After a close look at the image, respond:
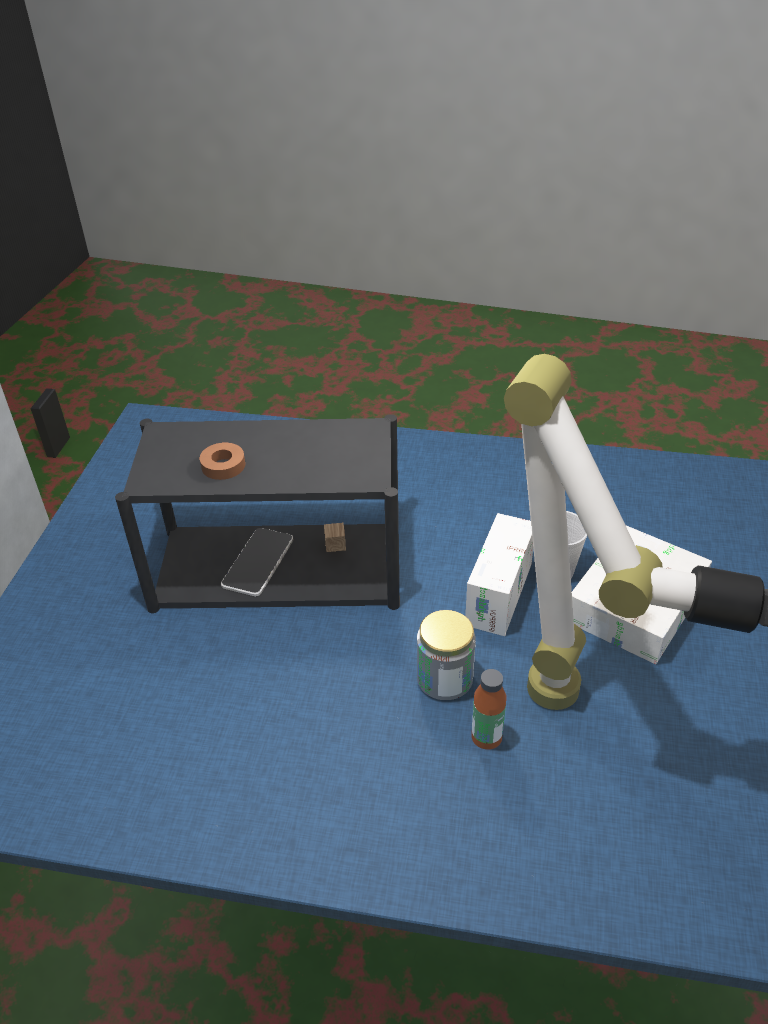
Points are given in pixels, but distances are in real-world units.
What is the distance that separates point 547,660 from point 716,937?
0.400 metres

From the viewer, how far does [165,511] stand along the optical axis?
1.632 m

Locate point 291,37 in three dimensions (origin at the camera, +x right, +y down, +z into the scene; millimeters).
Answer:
(-346, -1776, 3454)

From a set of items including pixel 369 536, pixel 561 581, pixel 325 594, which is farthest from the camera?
pixel 369 536

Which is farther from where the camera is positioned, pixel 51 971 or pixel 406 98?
pixel 406 98

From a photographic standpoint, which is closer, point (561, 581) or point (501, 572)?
point (561, 581)

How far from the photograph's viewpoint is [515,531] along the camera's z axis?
1517 millimetres

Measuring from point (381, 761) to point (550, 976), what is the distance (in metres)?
0.917

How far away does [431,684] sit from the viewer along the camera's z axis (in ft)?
4.494

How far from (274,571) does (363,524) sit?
7.50 inches

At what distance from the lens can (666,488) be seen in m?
1.742

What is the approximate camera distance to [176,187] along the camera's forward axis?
4.008 meters

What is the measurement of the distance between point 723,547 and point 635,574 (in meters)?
0.632

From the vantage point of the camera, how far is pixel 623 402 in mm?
3410

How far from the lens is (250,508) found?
5.665 feet

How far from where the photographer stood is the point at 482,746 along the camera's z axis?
132.4cm

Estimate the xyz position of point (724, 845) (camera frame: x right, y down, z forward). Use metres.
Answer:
(0.446, 0.437, 1.210)
